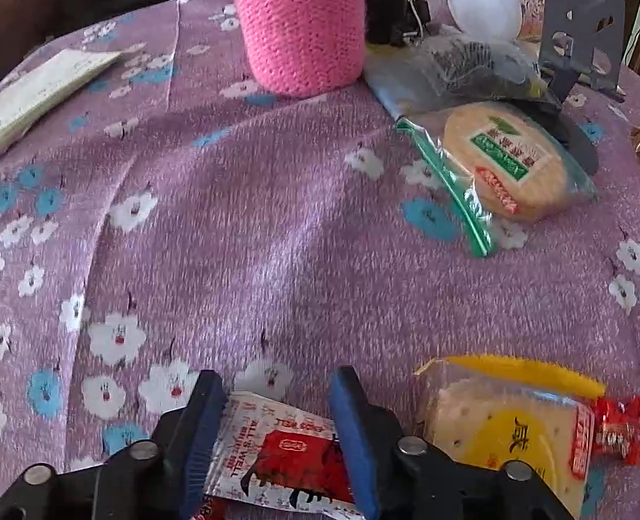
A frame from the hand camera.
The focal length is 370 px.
Out of the square cracker pack seen at x=509, y=425 and the pink knitted sleeve seen at x=298, y=16, the one further from the camera is the pink knitted sleeve.
Relative to the spot at x=361, y=339, the bagged round cracker seen at x=503, y=164 is further back by three centimetres.
The z-distance from the camera to the white-and-red sachet seen at x=283, y=455 is ten centimetres.
From where the picture was taken, the folded white paper seen at x=40, y=99 is about twenty-four centimetres away.
The distance from the bagged round cracker seen at x=503, y=164 to the pink knitted sleeve seen at x=298, y=16 is thirteen centimetres.
Relative to the camera, the spot at x=162, y=311 sits at a depth of fourteen centimetres.
